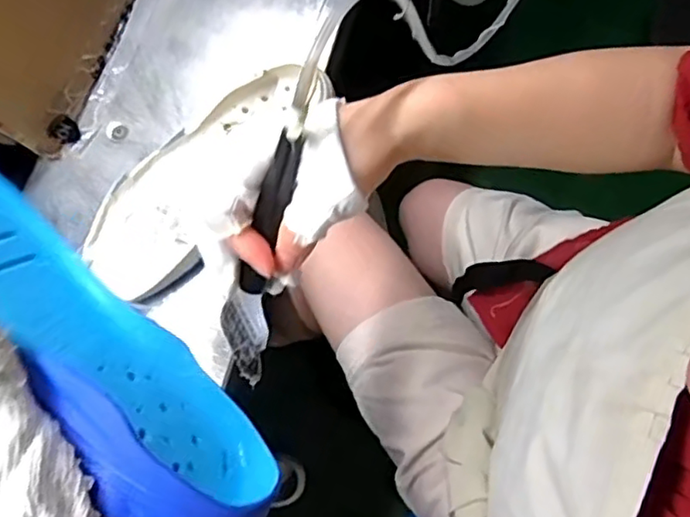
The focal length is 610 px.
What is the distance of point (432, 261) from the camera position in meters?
0.781

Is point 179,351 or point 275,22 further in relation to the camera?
point 275,22

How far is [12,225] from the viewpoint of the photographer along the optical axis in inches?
13.75

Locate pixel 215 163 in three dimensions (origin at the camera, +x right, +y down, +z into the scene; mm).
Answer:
(-120, -90, 582)

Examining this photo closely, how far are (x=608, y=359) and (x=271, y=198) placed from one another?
177 millimetres

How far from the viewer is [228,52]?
0.630 m

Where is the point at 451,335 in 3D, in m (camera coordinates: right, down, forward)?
(0.093, 0.066, 0.529)

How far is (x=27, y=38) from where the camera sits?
1.737 feet

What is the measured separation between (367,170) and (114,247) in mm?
341

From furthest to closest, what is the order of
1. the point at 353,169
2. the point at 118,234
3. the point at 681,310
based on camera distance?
1. the point at 118,234
2. the point at 353,169
3. the point at 681,310

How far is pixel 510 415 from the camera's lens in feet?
1.055

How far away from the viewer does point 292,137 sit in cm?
28.5

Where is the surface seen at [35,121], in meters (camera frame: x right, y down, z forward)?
(-0.272, -0.123, 0.566)

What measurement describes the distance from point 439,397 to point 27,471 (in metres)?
0.309

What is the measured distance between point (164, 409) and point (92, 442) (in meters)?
0.053

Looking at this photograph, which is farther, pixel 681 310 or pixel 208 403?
pixel 208 403

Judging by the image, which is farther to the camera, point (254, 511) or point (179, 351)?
point (179, 351)

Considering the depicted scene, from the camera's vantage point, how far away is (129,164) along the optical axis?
60.6 cm

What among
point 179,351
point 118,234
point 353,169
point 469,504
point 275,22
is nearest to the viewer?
point 353,169

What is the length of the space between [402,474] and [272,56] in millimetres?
422

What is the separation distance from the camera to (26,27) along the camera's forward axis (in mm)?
525

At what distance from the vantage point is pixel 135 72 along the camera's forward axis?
63.0cm
